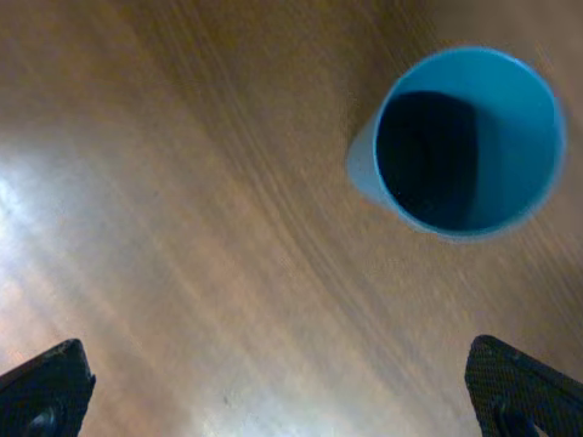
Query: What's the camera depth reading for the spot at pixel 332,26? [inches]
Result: around 13.5 in
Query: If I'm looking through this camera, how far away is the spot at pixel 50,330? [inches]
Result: around 14.6 in
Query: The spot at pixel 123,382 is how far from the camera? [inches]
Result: around 14.8 in
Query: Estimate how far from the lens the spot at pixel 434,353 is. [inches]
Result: around 14.5 in
